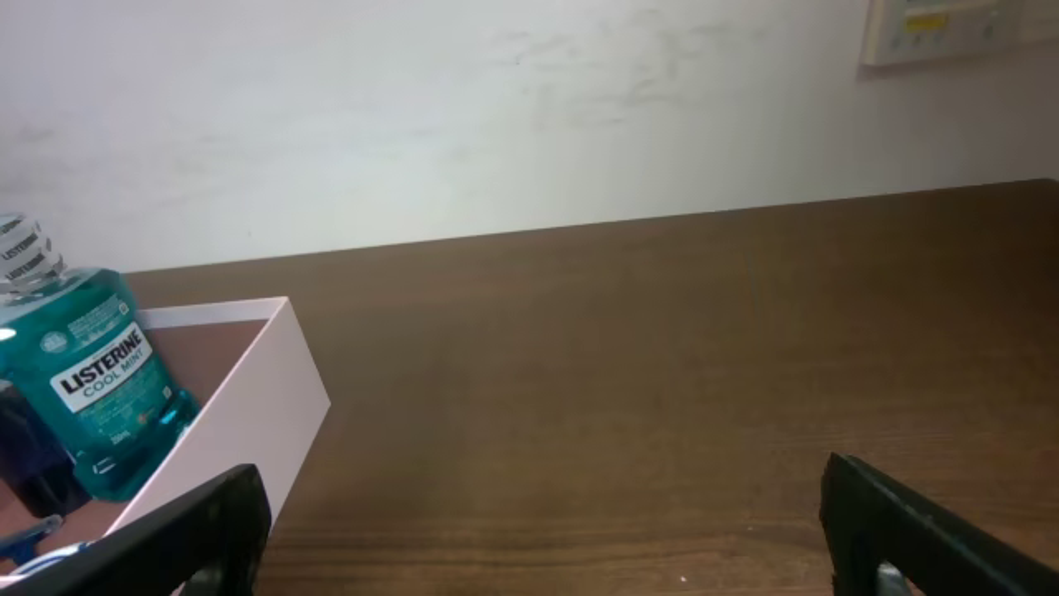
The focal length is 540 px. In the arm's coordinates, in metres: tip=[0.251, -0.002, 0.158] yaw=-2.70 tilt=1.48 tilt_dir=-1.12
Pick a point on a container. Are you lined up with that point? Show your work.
Container: at (265, 398)
Going straight down, the gripper lands: below the image
Gap right in the image ≈ -0.167 m
Gap up in the image ≈ 0.176 m
Image right, in the arm's axes = (cos(yaw), sin(yaw)) = (cos(-2.70), sin(-2.70)) = (-0.904, -0.427)
Image up, in the arm's axes = (-sin(yaw), cos(yaw)) = (0.427, -0.904)
Move = gap right * image right + gap up * image up = -0.167 * (-0.904, -0.427) + 0.176 * (0.427, -0.904) = (0.226, -0.088) m
Target = tip + move = (0.251, -0.002) + (0.226, -0.088) = (0.477, -0.090) m
Distance to move = sqrt(0.226^2 + (-0.088)^2) = 0.243 m
Lined up (within 0.02 m)? 0.243 >= 0.02, so no
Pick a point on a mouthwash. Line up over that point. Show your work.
Mouthwash: at (91, 381)
Going straight down, the gripper lands: below the image
Gap right in the image ≈ -0.258 m
Gap up in the image ≈ 0.171 m
Image right, in the arm's axes = (cos(yaw), sin(yaw)) = (cos(-2.70), sin(-2.70)) = (-0.904, -0.427)
Image up, in the arm's axes = (-sin(yaw), cos(yaw)) = (0.427, -0.904)
Move = gap right * image right + gap up * image up = -0.258 * (-0.904, -0.427) + 0.171 * (0.427, -0.904) = (0.306, -0.044) m
Target = tip + move = (0.251, -0.002) + (0.306, -0.044) = (0.557, -0.046) m
Distance to move = sqrt(0.306^2 + (-0.044)^2) = 0.309 m
Lined up before moving (within 0.02 m)? 0.309 >= 0.02, so no
